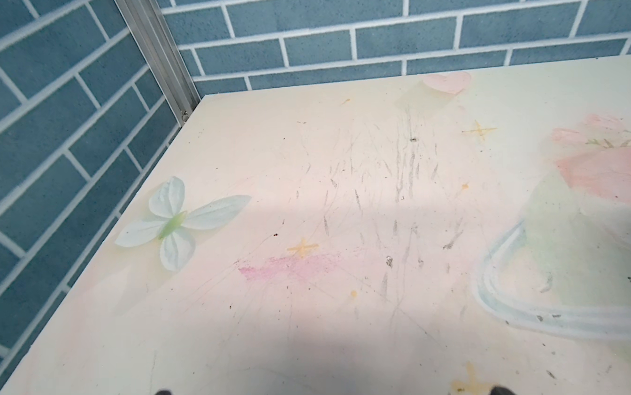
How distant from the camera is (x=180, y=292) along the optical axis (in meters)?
0.235

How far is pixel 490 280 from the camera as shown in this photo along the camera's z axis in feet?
0.633

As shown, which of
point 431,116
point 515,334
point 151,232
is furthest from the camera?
point 431,116

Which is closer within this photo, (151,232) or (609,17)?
(151,232)

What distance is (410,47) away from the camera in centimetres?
40.0

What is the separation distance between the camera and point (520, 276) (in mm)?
191

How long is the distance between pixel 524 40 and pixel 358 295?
361mm

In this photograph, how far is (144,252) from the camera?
0.890 ft

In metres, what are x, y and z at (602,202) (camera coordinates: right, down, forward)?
(0.206, 0.004, 0.217)

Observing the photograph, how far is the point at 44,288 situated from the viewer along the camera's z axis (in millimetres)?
295

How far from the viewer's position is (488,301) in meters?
0.184

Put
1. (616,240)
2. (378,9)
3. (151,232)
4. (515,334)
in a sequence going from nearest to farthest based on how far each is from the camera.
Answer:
(515,334), (616,240), (151,232), (378,9)

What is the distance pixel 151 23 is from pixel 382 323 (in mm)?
438

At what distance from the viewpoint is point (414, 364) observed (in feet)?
0.549

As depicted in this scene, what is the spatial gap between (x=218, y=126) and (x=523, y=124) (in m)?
0.328

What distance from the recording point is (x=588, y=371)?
0.149 metres

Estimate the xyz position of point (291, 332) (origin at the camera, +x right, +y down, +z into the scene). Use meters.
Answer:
(-0.014, 0.080, 0.194)

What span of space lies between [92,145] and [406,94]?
0.347 meters

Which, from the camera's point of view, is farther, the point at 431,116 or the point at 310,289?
the point at 431,116

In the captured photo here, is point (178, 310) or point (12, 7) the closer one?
point (178, 310)

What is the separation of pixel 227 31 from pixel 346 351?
39.9 centimetres

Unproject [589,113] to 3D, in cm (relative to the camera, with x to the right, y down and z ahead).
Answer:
(25.3, -7.2, 28.4)

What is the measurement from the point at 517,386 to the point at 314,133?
0.267m
